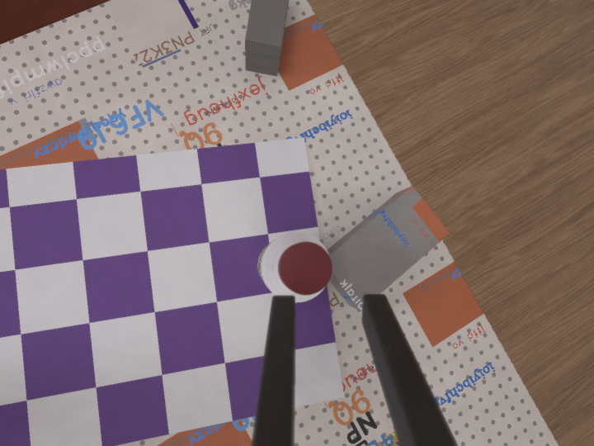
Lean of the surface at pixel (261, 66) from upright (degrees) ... 0
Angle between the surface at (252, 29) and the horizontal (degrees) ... 0
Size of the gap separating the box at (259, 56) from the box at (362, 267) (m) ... 0.160
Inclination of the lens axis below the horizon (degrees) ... 81
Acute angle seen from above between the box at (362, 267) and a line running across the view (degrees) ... 39
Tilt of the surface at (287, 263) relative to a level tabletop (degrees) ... 0
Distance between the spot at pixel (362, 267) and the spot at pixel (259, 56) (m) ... 0.205
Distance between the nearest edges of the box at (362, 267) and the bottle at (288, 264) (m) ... 0.005
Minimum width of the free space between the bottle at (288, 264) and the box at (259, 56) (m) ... 0.158
